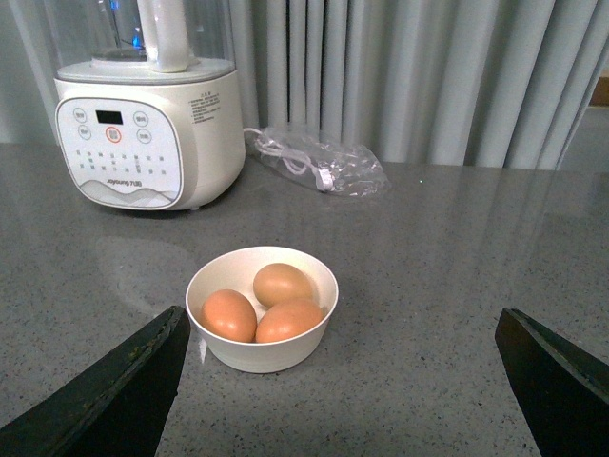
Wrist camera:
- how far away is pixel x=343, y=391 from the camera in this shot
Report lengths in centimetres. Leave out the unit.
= 27.6
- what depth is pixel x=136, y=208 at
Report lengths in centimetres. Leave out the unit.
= 46.9
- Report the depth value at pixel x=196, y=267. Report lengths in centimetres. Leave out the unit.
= 40.8
